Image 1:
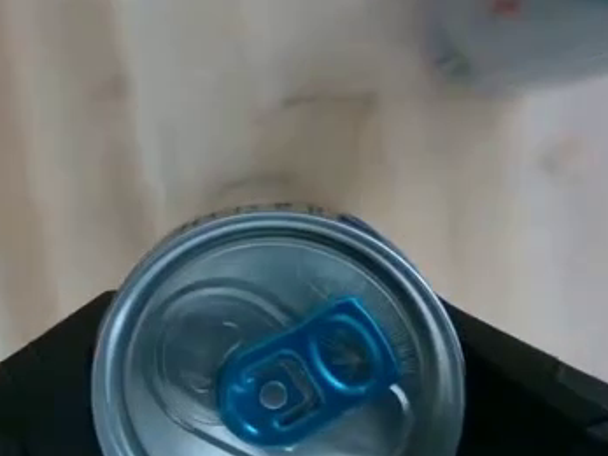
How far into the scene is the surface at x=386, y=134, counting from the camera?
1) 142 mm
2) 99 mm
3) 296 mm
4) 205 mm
4)
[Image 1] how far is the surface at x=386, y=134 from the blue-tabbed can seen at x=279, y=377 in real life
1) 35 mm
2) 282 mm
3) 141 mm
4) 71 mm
3)
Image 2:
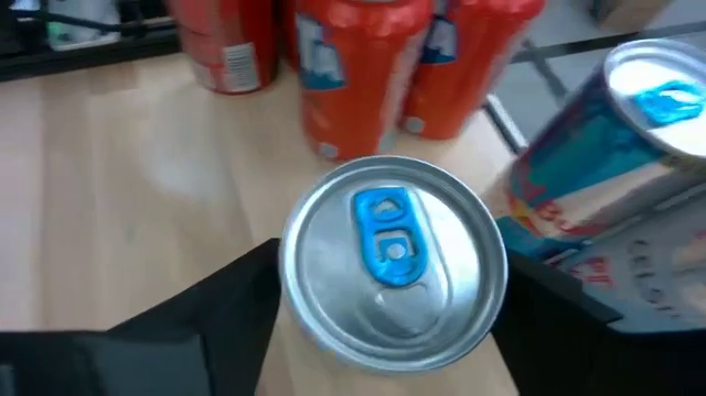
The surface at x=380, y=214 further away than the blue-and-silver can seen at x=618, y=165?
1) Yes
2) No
2)
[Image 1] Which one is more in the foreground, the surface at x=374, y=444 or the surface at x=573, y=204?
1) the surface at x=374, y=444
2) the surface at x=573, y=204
1)
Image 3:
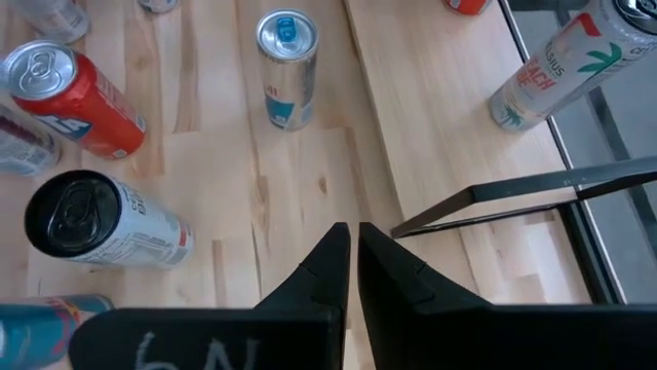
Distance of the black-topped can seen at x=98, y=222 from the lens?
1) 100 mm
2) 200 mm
2)
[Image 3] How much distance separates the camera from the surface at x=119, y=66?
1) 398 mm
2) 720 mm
1)
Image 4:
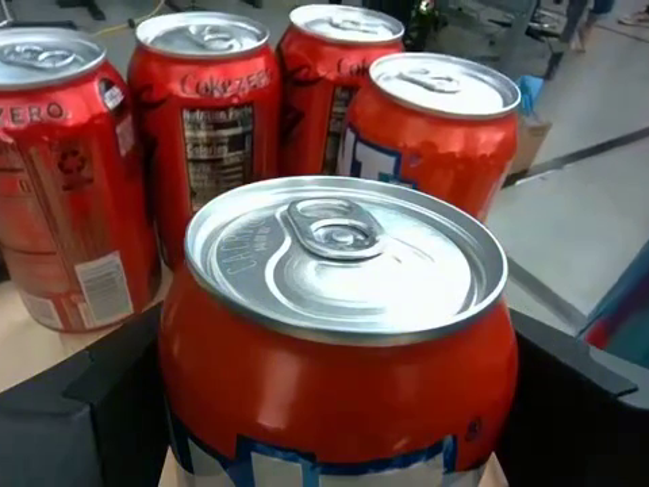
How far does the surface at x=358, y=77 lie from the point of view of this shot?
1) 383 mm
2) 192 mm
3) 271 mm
2)
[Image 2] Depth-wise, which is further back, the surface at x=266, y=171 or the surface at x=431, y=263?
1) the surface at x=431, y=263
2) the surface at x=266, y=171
2)
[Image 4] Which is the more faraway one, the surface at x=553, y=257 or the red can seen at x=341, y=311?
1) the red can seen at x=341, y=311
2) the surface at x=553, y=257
2)
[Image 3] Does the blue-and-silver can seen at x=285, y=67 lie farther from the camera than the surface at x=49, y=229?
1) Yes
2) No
1)
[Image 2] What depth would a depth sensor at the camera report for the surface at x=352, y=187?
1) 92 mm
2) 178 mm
1)
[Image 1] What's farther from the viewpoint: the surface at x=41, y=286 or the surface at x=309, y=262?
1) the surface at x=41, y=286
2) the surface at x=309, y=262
1)
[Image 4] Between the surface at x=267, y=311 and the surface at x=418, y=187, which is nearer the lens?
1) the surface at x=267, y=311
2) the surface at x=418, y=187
1)
